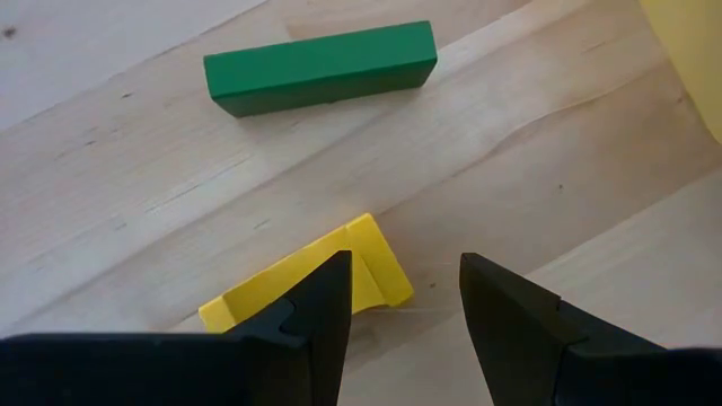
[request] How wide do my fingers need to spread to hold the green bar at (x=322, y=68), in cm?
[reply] 2.4cm
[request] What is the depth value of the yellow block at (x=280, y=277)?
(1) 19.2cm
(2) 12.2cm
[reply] (2)
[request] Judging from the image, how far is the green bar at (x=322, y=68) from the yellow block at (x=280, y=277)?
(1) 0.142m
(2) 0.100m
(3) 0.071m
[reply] (3)
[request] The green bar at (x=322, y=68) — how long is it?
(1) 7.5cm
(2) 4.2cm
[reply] (1)
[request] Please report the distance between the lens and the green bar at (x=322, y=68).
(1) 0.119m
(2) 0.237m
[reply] (1)
